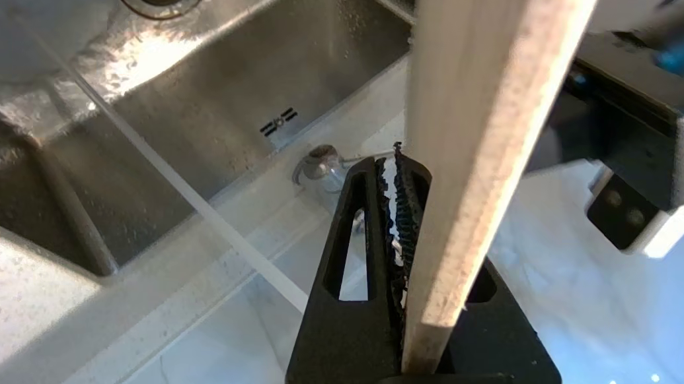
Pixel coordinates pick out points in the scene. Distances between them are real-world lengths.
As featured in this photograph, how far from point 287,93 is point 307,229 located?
0.175 meters

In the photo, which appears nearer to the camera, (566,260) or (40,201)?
(40,201)

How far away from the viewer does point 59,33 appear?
1.388 feet

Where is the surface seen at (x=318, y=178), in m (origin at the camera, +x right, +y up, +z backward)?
(-0.026, 0.015, -0.477)

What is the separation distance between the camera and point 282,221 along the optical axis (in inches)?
22.03

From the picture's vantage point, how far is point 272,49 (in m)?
0.556

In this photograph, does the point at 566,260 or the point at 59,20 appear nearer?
the point at 59,20

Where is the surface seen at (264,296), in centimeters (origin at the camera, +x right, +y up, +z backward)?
(-9.6, -12.9, -52.9)

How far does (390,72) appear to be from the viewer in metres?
0.537

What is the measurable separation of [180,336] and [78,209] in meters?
0.182

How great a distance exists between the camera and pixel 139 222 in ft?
1.539

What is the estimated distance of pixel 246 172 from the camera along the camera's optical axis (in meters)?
0.482

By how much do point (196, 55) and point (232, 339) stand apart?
35.7 centimetres

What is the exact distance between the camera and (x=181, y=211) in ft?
1.570

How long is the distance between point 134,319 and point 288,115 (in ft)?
0.981

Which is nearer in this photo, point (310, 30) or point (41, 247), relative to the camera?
point (41, 247)

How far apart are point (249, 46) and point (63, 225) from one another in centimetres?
30.2

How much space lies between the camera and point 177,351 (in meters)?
0.495

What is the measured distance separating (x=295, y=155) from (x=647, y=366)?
1.557 feet

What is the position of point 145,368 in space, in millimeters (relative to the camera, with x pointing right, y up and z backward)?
(-223, -200, -488)

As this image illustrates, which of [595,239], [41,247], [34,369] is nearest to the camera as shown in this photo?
[41,247]

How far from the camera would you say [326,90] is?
20.83 inches

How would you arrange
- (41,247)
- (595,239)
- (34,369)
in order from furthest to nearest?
(595,239)
(34,369)
(41,247)
